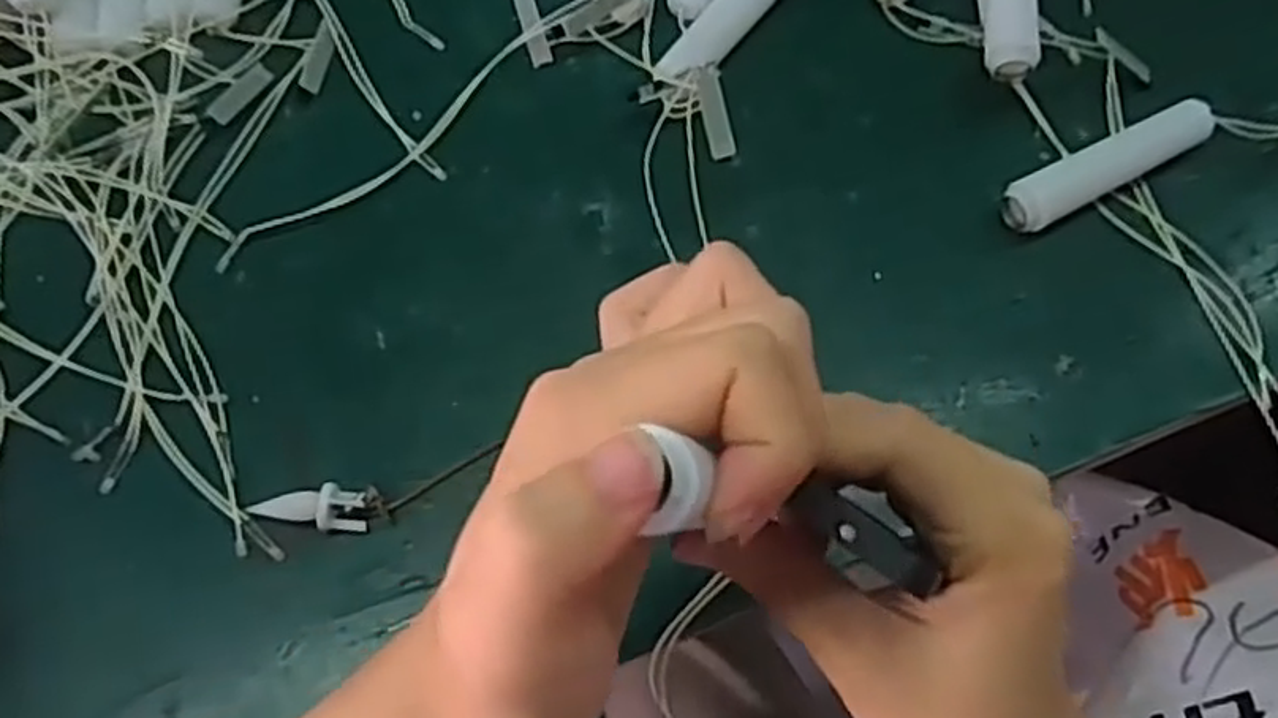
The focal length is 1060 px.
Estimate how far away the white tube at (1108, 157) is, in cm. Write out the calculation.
Opposite edges: (1003, 217), (1212, 112)
True span ≈ 8.8 cm
Apparent span = √((1212 − 1003)² + (217 − 112)²) = 234 px
Distance from the camera = focal length × true span / apparent span = 1060 × 8.8 / 234 = 39.9 cm
